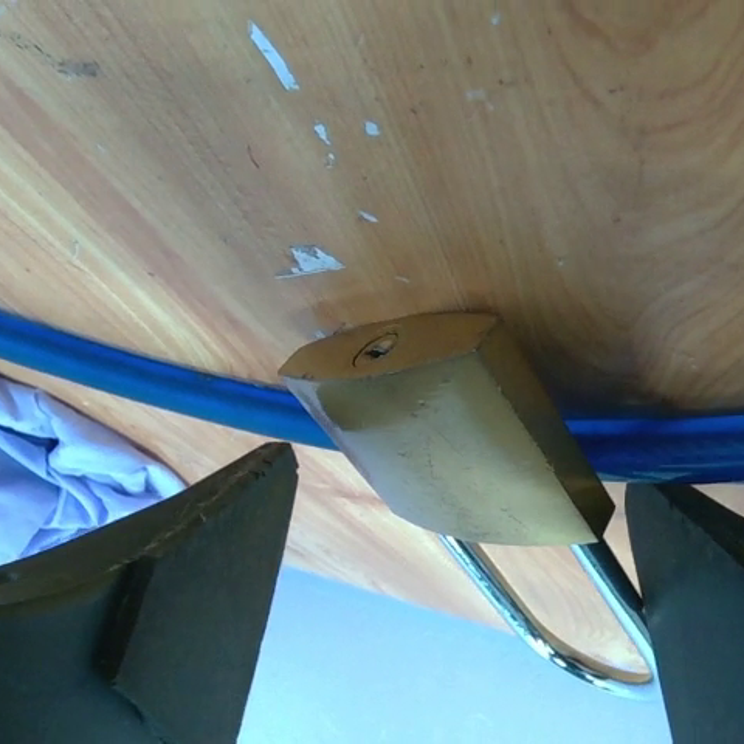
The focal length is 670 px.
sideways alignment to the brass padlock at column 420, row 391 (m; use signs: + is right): -0.006
